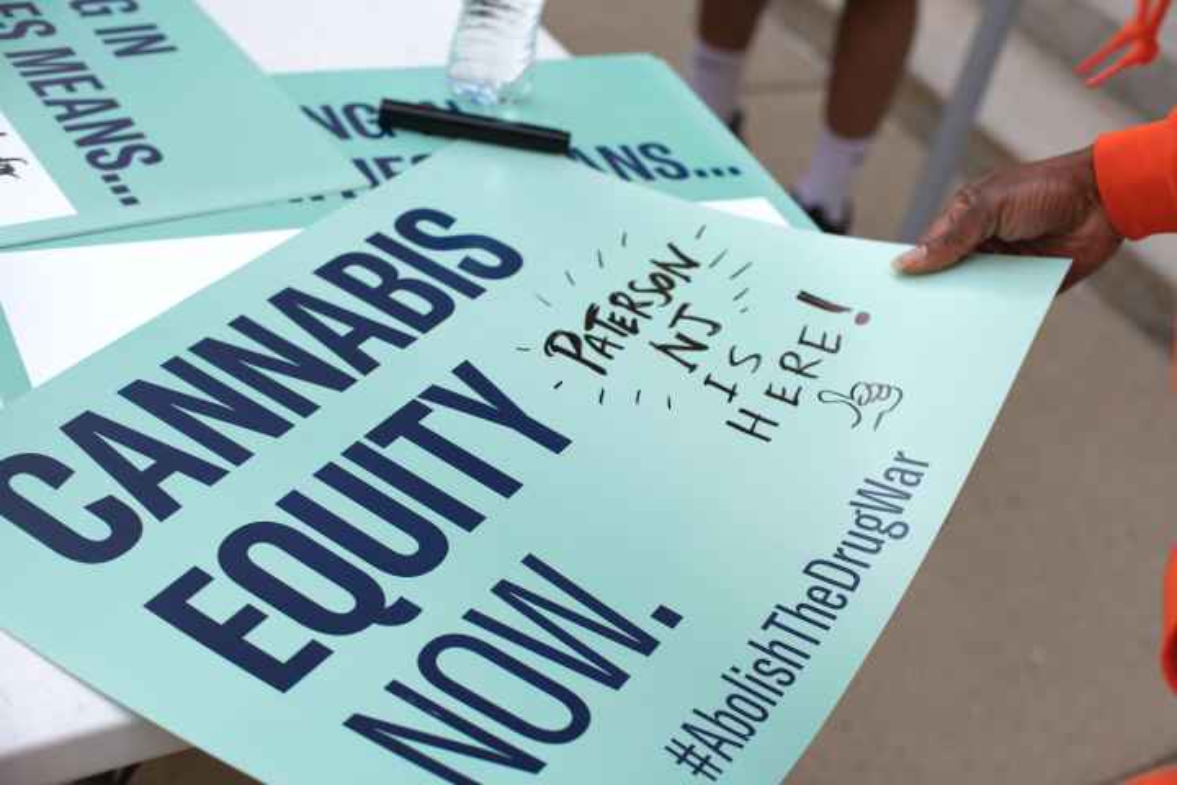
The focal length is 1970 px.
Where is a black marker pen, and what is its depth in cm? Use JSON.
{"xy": [473, 128], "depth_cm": 138.2}
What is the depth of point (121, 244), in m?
1.26
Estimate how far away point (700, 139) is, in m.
1.47
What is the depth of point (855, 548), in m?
1.13
